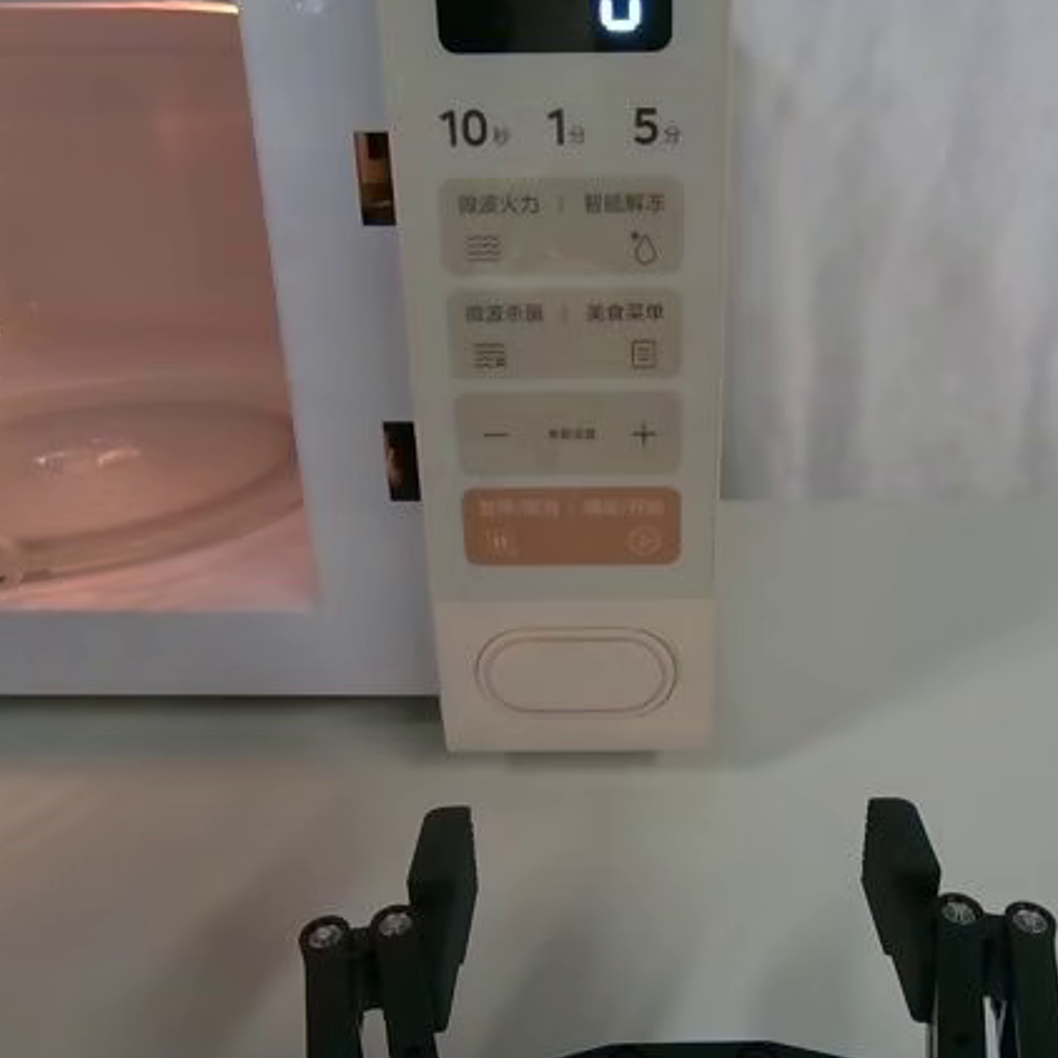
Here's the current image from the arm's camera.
Guess the length of the large cream rounded button. I need it in centimeters. A rough figure will do. Tell me briefly.
That's around 6 cm.
